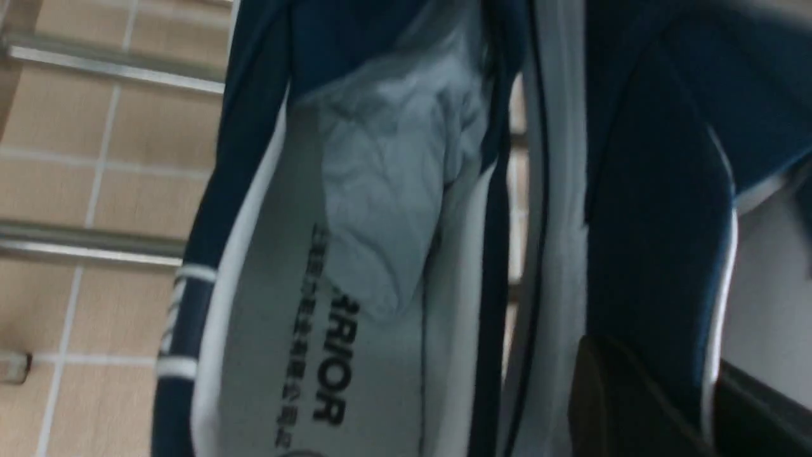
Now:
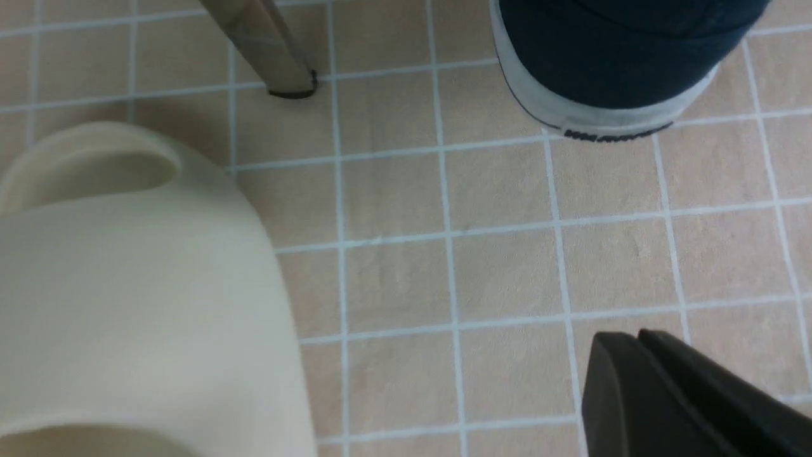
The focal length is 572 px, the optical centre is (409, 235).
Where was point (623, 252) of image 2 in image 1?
out of view
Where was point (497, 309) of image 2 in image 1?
out of view
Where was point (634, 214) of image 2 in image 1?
out of view
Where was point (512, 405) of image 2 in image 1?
out of view
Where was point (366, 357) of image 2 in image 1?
out of view
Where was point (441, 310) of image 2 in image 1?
out of view
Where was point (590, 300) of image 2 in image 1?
out of view
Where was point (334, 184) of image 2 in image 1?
out of view
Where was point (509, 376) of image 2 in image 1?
out of view
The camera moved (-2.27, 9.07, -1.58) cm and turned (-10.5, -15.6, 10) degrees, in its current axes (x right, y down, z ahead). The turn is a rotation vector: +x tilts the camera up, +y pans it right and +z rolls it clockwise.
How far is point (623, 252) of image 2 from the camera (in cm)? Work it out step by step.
In image 1: out of view, so can't triangulate
Depth ≈ 26.7 cm
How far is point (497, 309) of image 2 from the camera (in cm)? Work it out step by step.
In image 1: out of view, so can't triangulate
Depth ≈ 26.4 cm
